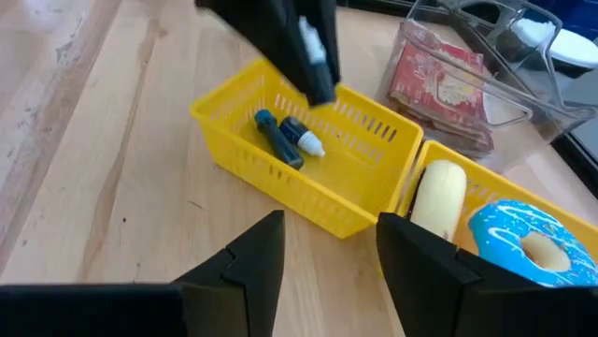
the yellow basket at (308, 164) left-right offset (mm) = left by 3
camera depth of the yellow basket at (308, 164) (mm) = 272
